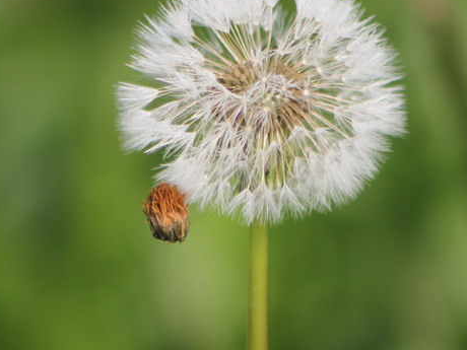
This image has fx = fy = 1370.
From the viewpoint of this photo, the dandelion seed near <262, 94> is 22.6 centimetres away.
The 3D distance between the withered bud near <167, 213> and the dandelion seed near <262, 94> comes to 3.5 centimetres.
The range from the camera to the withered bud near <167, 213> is 19.9 centimetres.
